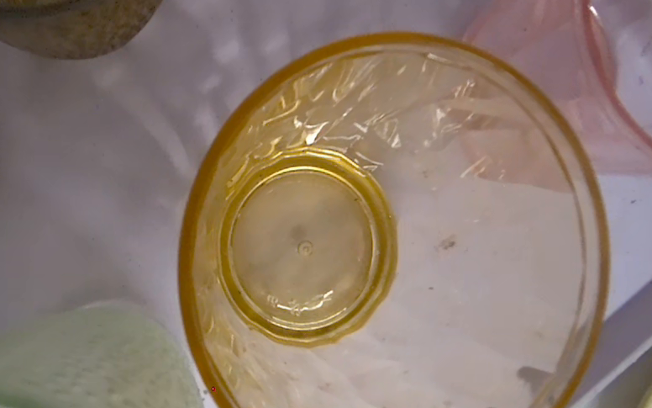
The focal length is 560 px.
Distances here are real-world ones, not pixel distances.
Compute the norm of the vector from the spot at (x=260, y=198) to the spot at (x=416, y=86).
78 mm.
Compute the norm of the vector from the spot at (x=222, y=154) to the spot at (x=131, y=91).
96 mm.
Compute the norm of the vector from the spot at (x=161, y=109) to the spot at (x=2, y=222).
64 mm.
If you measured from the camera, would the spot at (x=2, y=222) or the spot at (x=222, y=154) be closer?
The spot at (x=222, y=154).
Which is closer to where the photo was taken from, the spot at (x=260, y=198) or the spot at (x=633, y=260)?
The spot at (x=260, y=198).
